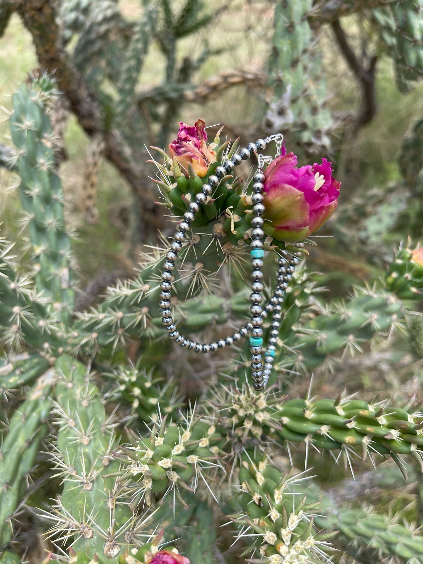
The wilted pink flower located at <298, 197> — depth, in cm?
roughly 24.3 cm
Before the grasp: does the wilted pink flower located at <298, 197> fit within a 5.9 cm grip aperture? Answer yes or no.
yes
